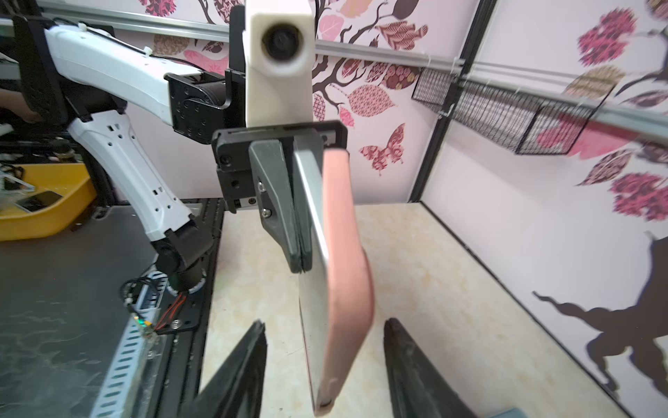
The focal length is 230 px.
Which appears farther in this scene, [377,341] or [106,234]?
[106,234]

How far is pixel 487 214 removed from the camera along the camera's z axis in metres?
0.69

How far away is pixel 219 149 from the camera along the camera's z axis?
0.15 meters

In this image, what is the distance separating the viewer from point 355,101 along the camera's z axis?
0.72 meters

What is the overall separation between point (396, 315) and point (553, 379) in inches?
11.62

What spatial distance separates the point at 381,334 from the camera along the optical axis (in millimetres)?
464

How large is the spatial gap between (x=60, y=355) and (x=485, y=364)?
726 mm

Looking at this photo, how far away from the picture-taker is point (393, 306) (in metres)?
0.52

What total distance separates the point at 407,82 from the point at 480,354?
2.249ft

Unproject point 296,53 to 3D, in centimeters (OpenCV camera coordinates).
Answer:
(-1.4, -7.1, 12.2)

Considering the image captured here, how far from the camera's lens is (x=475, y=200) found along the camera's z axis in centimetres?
72.7

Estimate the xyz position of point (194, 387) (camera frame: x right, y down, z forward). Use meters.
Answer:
(-0.198, 0.271, 0.358)

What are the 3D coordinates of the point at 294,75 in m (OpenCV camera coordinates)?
(-0.017, -0.064, 0.130)

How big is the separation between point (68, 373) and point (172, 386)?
0.494 feet

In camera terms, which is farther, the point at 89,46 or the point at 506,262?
the point at 506,262

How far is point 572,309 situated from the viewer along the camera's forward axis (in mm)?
514

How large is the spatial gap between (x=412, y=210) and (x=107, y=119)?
0.84 meters

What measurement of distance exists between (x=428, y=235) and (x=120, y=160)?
773 mm

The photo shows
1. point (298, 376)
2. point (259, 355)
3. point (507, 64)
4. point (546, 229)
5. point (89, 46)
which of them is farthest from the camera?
point (507, 64)

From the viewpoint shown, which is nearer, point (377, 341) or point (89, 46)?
point (89, 46)

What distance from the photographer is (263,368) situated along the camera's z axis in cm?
9.2

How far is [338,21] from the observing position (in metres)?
0.60

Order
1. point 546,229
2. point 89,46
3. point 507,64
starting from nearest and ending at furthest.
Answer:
point 89,46 → point 546,229 → point 507,64
